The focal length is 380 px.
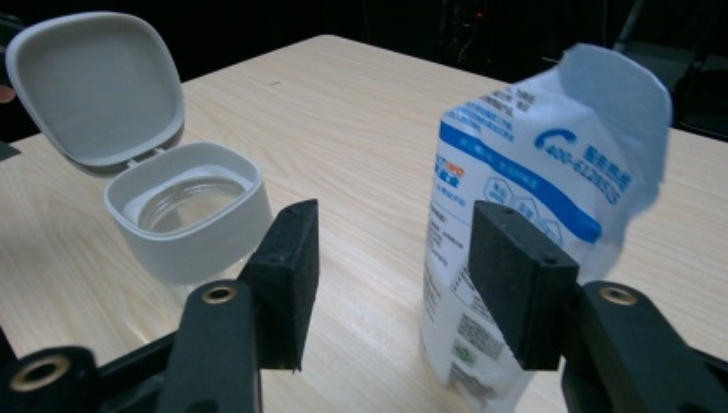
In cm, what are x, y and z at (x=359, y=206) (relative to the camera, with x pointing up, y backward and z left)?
(0.0, -34.7, 0.4)

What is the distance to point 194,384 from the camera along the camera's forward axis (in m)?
0.048

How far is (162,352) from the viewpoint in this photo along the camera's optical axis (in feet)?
0.209

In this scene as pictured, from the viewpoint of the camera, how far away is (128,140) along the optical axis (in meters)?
0.224

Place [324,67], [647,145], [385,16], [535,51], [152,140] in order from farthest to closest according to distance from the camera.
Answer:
[535,51] → [385,16] → [324,67] → [152,140] → [647,145]

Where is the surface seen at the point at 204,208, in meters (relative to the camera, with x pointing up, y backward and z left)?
(-0.001, -0.250, 0.105)

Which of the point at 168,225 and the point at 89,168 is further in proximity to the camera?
the point at 168,225

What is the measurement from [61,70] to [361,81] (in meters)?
0.414

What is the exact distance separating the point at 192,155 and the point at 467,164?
0.574 feet

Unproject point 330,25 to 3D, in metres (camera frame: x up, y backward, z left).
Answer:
(0.715, -1.488, 0.133)

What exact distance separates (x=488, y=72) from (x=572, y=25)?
0.444 metres

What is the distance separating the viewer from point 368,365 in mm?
235

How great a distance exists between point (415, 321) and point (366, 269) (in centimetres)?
5.6

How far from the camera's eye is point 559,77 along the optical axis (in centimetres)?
11.4

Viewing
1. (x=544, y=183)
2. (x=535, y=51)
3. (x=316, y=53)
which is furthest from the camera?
(x=535, y=51)

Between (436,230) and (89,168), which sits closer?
(436,230)

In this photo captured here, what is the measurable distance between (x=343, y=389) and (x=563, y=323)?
0.182 metres

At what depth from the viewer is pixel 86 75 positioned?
0.195 metres

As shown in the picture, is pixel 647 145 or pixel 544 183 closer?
pixel 647 145

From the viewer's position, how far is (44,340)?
9.70 inches

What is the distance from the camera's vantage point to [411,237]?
31.6 centimetres

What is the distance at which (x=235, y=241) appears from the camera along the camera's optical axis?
0.660 ft

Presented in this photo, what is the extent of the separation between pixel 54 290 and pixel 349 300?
0.714 ft
